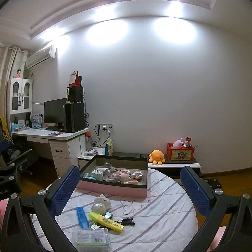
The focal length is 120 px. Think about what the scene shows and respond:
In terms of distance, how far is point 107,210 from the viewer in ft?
0.963

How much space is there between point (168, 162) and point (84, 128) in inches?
46.21

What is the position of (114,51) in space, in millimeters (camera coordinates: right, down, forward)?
(-163, -1049, 1450)

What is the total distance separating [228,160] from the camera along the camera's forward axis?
1.327 m

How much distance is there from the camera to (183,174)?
0.304ft

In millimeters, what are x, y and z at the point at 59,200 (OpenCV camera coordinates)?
(-48, 52, 63)

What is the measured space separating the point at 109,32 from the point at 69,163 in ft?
6.301

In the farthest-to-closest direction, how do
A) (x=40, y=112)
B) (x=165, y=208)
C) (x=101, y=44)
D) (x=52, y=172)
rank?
(x=40, y=112), (x=52, y=172), (x=101, y=44), (x=165, y=208)

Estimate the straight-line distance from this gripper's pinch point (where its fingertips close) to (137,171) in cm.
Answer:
39.4

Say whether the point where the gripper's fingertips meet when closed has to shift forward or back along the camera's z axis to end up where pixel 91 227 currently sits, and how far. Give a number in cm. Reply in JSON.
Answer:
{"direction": "forward", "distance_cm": 9.3}

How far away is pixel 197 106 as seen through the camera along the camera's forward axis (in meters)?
1.350

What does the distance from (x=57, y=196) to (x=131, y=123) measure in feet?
4.885

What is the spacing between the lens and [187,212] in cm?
25.7

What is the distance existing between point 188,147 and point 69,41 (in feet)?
8.306

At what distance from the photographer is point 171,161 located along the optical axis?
1269 millimetres

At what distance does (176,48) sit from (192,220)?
1.787m

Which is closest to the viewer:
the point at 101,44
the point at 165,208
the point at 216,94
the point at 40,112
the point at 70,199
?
the point at 165,208

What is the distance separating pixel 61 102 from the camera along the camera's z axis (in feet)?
5.033

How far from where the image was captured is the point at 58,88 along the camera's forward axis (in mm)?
1701

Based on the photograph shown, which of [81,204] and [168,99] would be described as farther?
[168,99]

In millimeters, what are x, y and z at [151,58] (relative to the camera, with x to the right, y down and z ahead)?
(323, -896, 1378)

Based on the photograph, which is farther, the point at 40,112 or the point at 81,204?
the point at 40,112

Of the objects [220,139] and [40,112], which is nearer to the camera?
[220,139]

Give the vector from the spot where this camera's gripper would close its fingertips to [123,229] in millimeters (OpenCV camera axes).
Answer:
(-15, 225, 98)

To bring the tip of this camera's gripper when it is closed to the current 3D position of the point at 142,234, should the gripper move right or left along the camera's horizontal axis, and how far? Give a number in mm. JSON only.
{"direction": "right", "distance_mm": 34}

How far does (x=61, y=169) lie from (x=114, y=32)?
2.049 meters

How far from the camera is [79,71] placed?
158.5 cm
